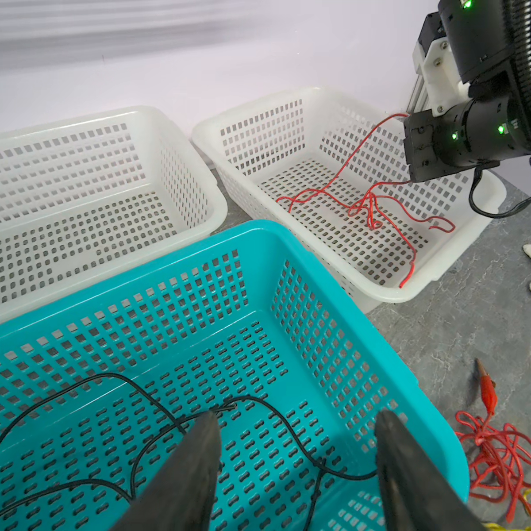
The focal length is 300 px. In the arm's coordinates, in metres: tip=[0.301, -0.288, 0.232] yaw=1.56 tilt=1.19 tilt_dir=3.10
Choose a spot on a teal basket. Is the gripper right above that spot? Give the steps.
Teal basket: pixel (45, 322)
Where the gripper would land: (271, 503)
Offset right in the picture ≈ -0.181 m
Offset up in the picture ≈ 0.097 m
Picture right, in the arm's axes = (cos(yaw), sin(yaw)) = (cos(1.56), sin(1.56)) = (0.011, 1.000)
Picture up, in the arm's axes = (-sin(yaw), cos(yaw)) = (-1.000, 0.011)
Move = offset right * picture right + offset up * picture up = -0.181 * (0.011, 1.000) + 0.097 * (-1.000, 0.011) = (-0.099, -0.180) m
Target = tip + move = (0.301, -0.288) + (-0.099, -0.180) = (0.202, -0.468) m
Distance to move = sqrt((-0.099)^2 + (-0.180)^2) = 0.205 m
Lined up (within 0.02 m)? 0.205 >= 0.02, so no
